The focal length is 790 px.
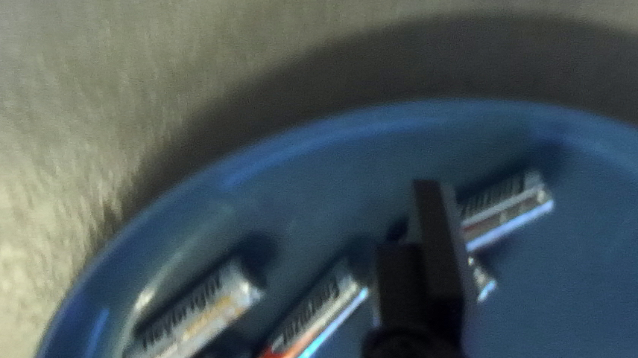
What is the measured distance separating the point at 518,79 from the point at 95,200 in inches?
4.97

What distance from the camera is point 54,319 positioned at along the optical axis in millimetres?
216

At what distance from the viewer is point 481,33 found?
0.214 m

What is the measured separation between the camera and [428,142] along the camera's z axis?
0.223 m

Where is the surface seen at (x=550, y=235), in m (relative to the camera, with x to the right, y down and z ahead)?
(0.070, 0.017, 0.237)

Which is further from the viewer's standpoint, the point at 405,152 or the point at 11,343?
the point at 11,343

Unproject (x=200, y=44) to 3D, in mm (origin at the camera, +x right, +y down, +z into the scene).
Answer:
(-32, -37, 212)

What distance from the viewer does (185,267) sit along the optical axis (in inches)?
9.29

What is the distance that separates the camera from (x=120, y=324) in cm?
24.2

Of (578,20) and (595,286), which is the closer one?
(578,20)

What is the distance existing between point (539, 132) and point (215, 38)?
0.095 metres

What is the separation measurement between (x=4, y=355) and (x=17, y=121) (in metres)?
0.079

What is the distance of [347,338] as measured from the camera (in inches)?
9.81

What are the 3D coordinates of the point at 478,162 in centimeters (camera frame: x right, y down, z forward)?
(4.6, -0.5, 22.6)

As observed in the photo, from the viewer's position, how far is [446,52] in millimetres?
216

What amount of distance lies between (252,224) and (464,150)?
6.5cm

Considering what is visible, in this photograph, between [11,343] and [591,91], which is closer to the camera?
[591,91]

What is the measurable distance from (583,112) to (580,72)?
19 millimetres

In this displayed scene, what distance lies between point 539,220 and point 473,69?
5.1 cm

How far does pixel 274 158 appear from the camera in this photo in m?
0.218

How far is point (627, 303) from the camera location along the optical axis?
0.817 ft
